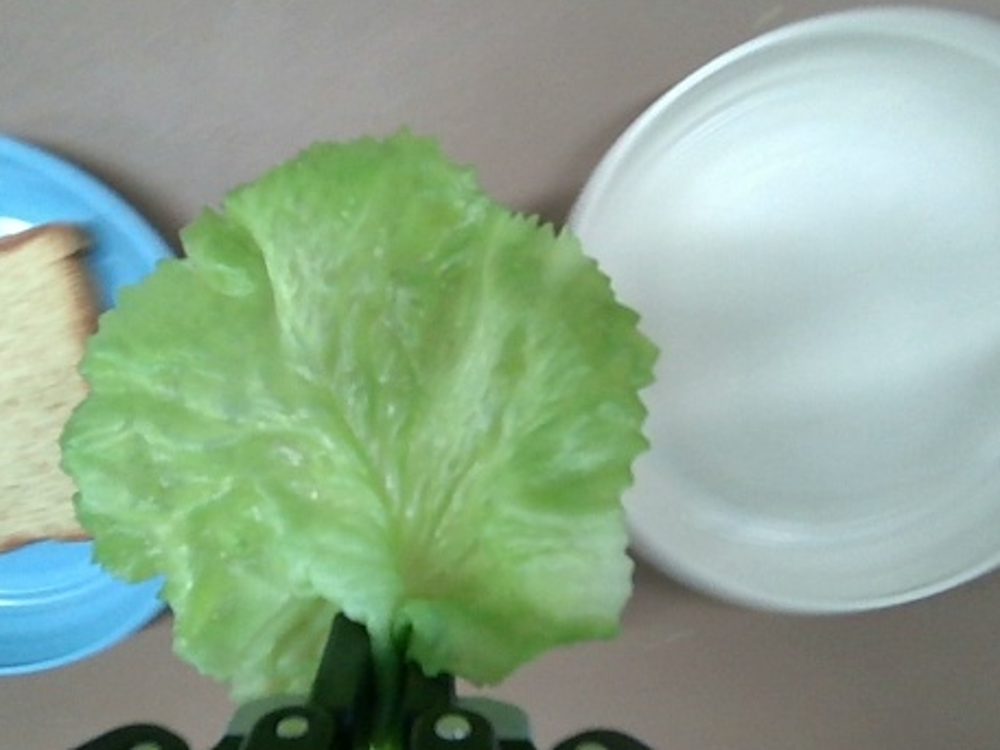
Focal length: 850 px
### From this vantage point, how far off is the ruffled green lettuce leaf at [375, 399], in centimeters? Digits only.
14.9

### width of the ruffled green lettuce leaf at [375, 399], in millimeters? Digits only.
107

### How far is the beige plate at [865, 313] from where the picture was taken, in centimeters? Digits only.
30.4

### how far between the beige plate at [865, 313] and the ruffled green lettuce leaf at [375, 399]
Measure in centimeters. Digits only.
22.5

